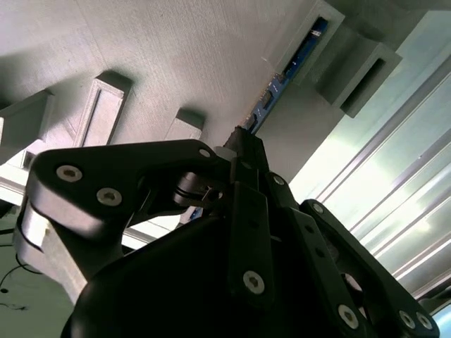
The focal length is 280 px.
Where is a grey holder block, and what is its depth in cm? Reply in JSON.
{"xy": [110, 88], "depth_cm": 14.9}
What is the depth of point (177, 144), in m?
0.11
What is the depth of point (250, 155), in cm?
13.4
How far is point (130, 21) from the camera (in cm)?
14.2
